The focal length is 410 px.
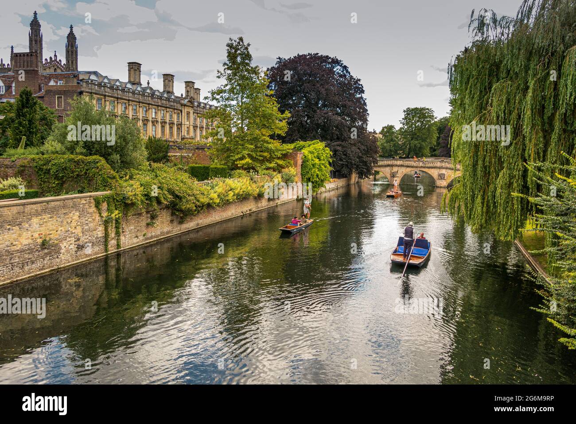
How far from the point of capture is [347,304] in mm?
12523

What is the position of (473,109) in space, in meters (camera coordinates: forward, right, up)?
(13.75, 6.21, 3.42)

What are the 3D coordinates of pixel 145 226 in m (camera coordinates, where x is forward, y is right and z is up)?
(19.48, -6.78, -0.70)

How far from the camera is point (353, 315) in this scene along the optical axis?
11680mm

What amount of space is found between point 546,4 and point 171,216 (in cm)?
1789

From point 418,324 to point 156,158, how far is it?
96.3 feet

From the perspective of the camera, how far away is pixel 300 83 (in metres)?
45.9

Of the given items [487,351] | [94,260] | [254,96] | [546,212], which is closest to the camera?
[487,351]

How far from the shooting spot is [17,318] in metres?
10.7

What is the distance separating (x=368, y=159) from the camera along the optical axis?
52031 millimetres

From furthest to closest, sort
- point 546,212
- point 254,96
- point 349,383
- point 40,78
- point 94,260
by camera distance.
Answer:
point 40,78 > point 254,96 > point 94,260 > point 546,212 > point 349,383

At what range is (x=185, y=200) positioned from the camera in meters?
21.1

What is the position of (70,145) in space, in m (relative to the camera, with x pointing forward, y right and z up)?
(20.80, -11.01, 3.36)

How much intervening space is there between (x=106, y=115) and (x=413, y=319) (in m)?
18.6

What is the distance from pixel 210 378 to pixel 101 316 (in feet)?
15.0

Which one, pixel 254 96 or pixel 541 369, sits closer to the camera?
pixel 541 369

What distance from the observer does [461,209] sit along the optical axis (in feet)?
49.3

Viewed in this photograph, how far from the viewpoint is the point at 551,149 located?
1191cm

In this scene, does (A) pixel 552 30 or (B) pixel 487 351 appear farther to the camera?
(A) pixel 552 30

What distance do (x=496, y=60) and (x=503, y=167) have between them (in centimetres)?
355

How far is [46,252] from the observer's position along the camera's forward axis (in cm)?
1424

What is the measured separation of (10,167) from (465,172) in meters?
19.0

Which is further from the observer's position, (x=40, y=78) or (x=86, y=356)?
(x=40, y=78)
